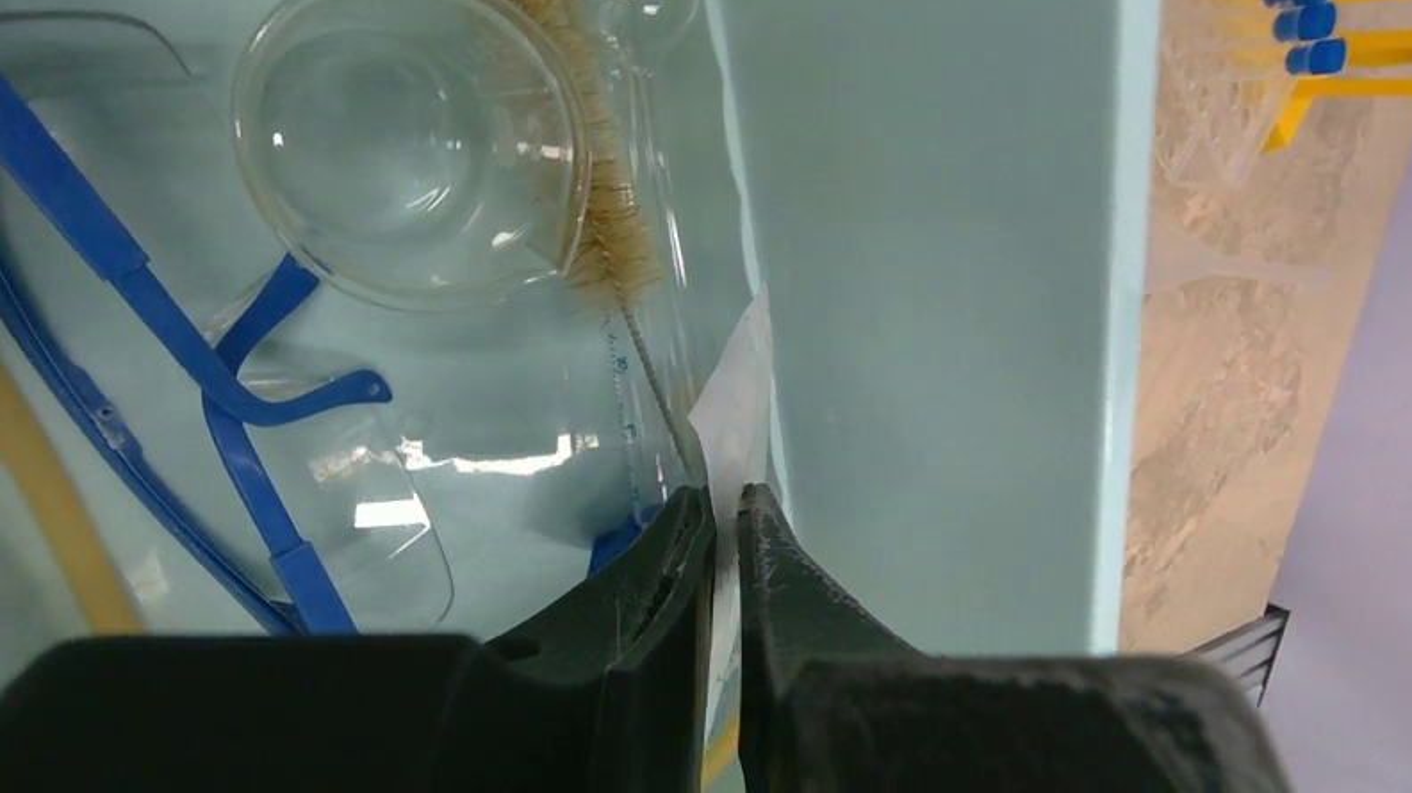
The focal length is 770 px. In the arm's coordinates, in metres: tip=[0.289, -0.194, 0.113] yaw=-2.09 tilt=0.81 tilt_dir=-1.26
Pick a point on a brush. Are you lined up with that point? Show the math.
Brush: at (615, 271)
Spot straight below the gripper: (554, 389)
Offset right in the picture: about 0.011 m
Offset up in the picture: about 0.036 m
Picture right, in the arm's axes = (cos(yaw), sin(yaw)) = (cos(-2.09), sin(-2.09)) = (-0.496, -0.868)
Picture up, in the arm's axes = (-sin(yaw), cos(yaw)) = (0.868, -0.496)
Move = offset right * picture right + offset up * picture up = 0.011 * (-0.496, -0.868) + 0.036 * (0.868, -0.496) = (0.026, -0.027) m
Target = tip + move = (0.289, -0.194) + (0.026, -0.027) = (0.315, -0.221) m
Distance to move = sqrt(0.026^2 + (-0.027)^2) = 0.037 m
Lined up (within 0.02 m)? 0.037 >= 0.02, so no
